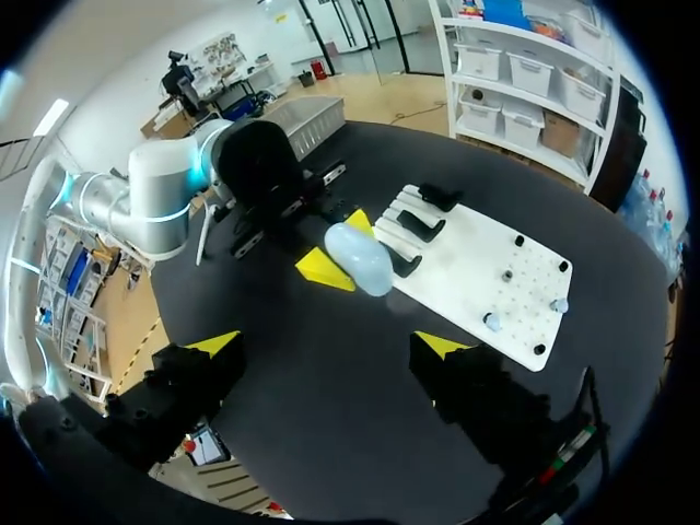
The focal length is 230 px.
Roughly how far is the spot at x=351, y=95 from the spot at x=504, y=143 in the actual scene? Give it in metres.
Answer:
2.095
Roughly how far is the spot at x=376, y=197 from the spot at x=400, y=221 in the actual scene? Give it in metres.
Answer:
0.091
Roughly how far is the spot at x=409, y=229 from the spot at x=434, y=288 in the actual scene? Give it in metres.
Answer:
0.084
Tell me how far into the scene the spot at x=329, y=137 sits, measured from the camera. Give it in metres.
Answer:
0.525
Is the spot at x=409, y=229 less than 0.4 m out from the lens?
Answer:
yes
